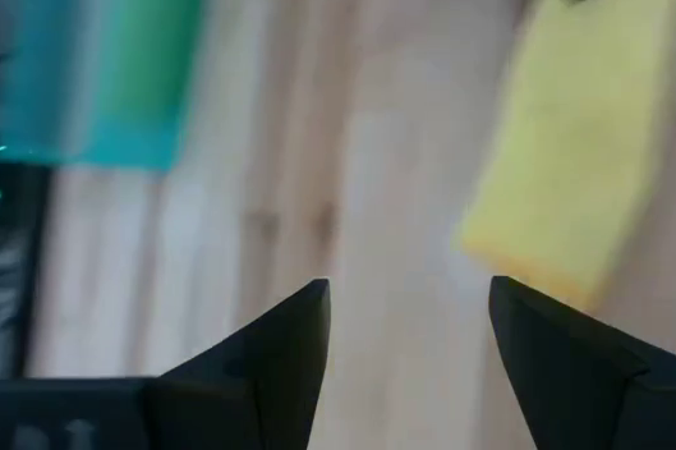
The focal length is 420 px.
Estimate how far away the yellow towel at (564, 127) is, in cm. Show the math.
True span ≈ 6.3 cm
Opposite edges: (502, 108), (659, 158)
Apparent span = √((659 − 502)² + (158 − 108)²) = 165 px
Depth = focal length × true span / apparent span = 420 × 6.3 / 165 = 16.0 cm
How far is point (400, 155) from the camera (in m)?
0.210
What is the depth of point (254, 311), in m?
0.256
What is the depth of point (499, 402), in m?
0.172
